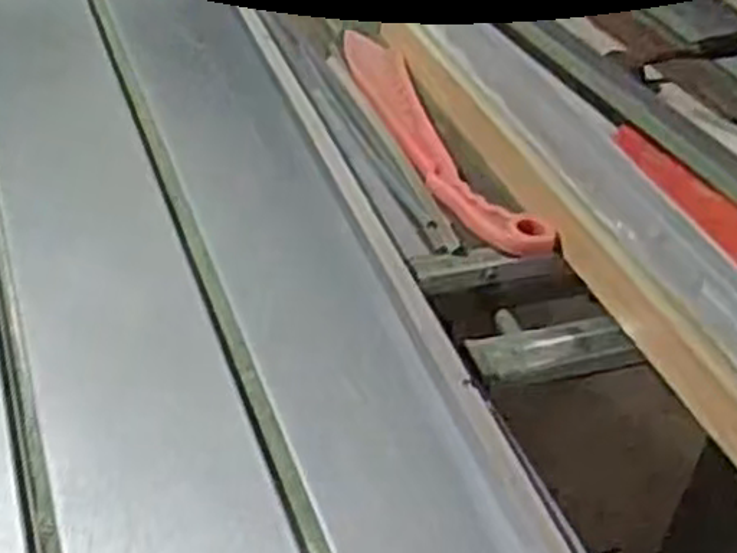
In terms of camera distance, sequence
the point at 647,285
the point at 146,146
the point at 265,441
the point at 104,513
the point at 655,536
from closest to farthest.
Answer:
the point at 104,513 → the point at 265,441 → the point at 647,285 → the point at 146,146 → the point at 655,536

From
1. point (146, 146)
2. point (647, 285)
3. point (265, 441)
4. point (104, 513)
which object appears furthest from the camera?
point (146, 146)

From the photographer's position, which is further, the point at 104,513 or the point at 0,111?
the point at 0,111

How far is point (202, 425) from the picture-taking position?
64.2 cm

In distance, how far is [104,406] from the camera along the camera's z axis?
64.7 cm

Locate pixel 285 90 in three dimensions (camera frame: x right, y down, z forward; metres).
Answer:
(-0.076, -0.171, 0.931)

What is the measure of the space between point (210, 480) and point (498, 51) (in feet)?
1.606

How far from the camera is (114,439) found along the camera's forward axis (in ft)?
2.062

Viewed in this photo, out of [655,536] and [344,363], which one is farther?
[655,536]

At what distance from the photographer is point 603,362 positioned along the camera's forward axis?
0.766m

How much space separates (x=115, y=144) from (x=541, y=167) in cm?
35.6

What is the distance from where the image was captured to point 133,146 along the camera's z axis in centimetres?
85.8

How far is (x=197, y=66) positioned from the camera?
37.82 inches

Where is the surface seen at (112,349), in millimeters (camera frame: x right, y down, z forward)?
(-172, 49, 688)

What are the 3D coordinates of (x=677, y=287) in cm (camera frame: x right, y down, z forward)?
(21.0, 0.7, 68.6)

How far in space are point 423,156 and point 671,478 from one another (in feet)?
2.377

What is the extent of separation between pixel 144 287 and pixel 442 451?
25.2 cm

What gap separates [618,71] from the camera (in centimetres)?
83.7

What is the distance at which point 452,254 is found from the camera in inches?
30.85

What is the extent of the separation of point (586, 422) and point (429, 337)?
72.2 centimetres

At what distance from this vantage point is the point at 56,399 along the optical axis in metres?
0.645

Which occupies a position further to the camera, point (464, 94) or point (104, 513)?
point (464, 94)

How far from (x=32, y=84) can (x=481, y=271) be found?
44.8 centimetres
